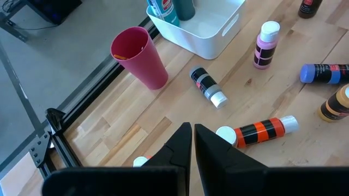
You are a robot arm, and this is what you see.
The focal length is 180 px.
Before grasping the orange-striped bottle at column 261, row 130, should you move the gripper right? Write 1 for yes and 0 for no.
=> 1
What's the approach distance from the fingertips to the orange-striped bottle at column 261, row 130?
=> Roughly 15.3 cm ahead of the tips.
